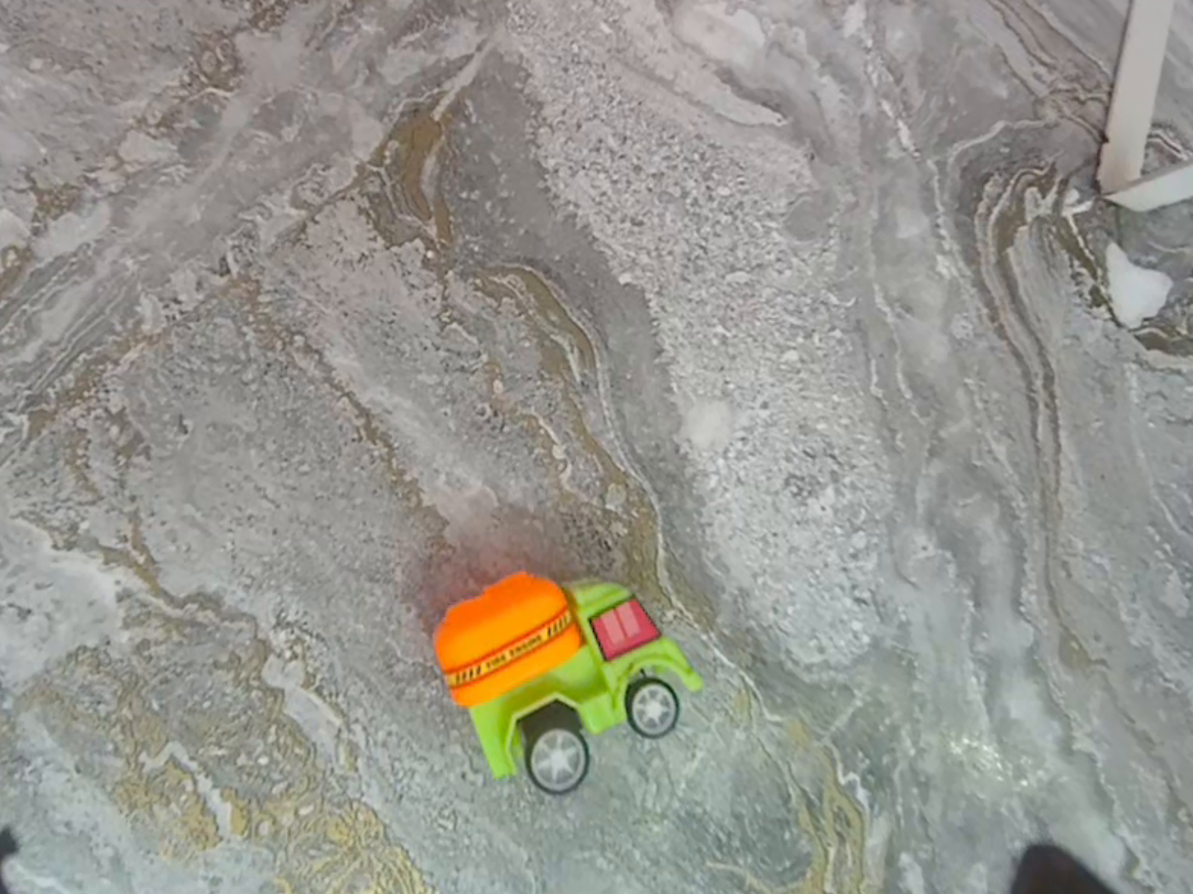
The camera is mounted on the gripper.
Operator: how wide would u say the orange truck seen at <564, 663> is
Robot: approx. 4.2 cm
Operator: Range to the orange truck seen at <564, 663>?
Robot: approx. 21.3 cm
